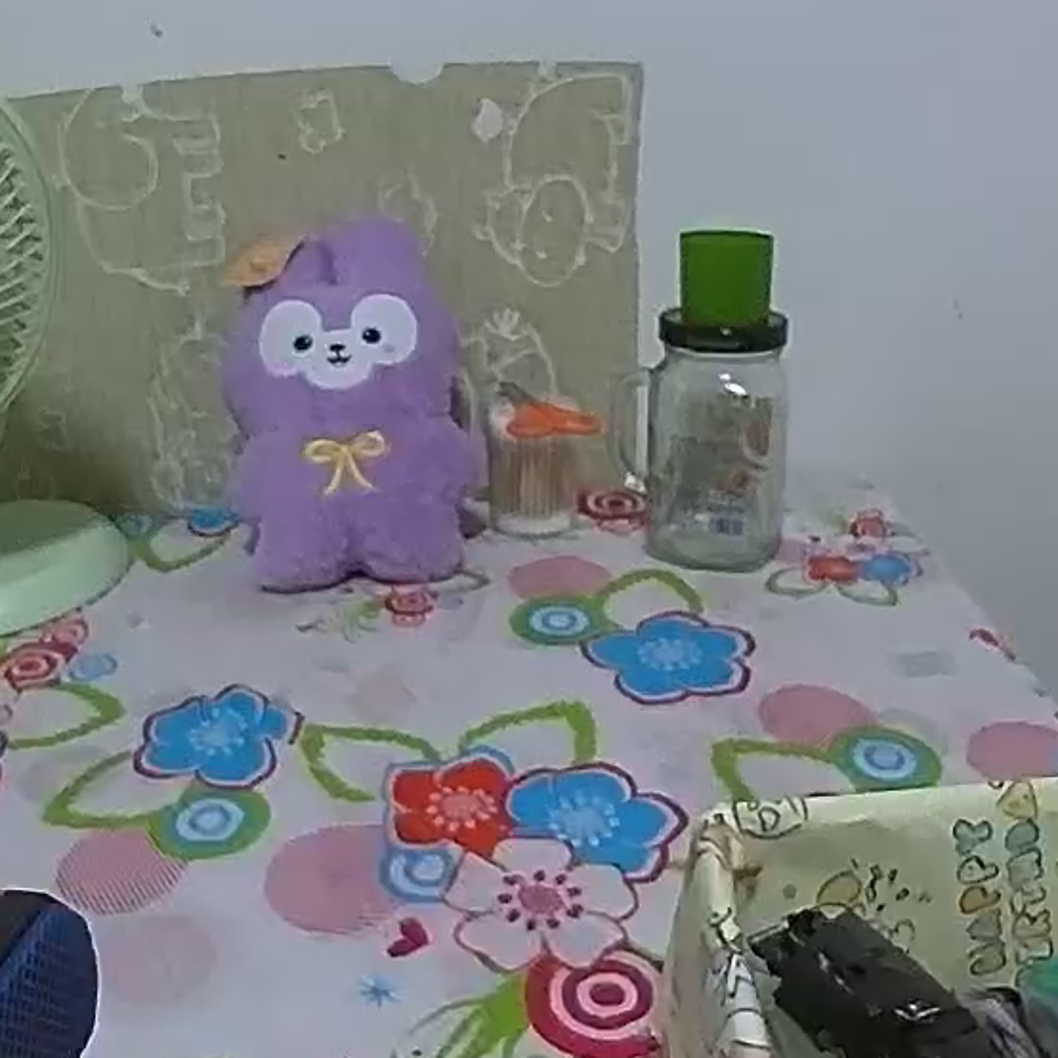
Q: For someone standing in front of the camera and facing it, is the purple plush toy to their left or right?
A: right
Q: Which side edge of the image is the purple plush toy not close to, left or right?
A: right
